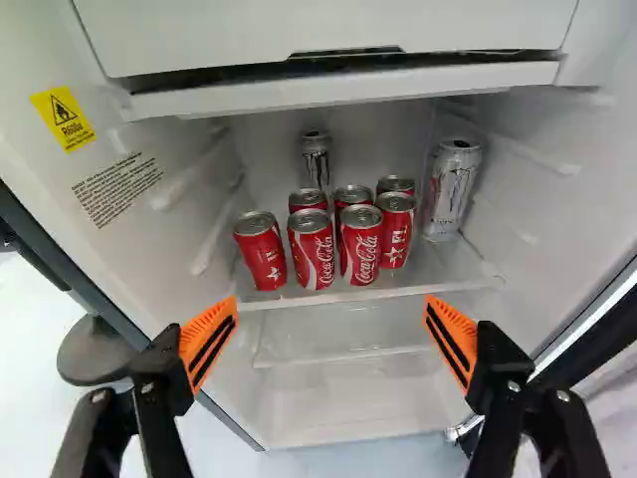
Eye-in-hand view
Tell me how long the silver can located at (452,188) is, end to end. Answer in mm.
Probably 155mm.
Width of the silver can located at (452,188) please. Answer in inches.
2.2in, roughly.
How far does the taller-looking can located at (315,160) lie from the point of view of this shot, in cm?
I'd say 40.5cm.
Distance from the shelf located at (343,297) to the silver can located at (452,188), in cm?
It's about 21.7cm.
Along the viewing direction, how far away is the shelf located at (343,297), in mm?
It's roughly 330mm from the lens.
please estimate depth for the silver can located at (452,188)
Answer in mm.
Approximately 336mm.
